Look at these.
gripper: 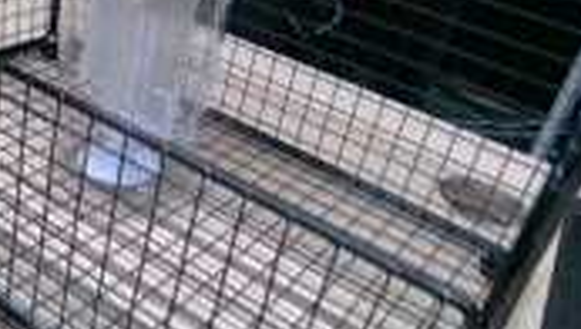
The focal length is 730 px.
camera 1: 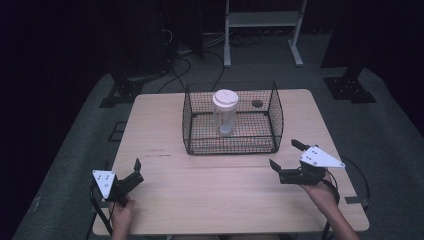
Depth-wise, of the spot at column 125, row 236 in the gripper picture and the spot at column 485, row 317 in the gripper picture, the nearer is the spot at column 485, row 317 in the gripper picture.
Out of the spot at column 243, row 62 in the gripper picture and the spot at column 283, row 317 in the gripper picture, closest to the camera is the spot at column 283, row 317 in the gripper picture.
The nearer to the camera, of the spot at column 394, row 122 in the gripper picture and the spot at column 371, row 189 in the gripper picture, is the spot at column 371, row 189 in the gripper picture.
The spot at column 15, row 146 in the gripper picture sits 14.3 in from the camera.
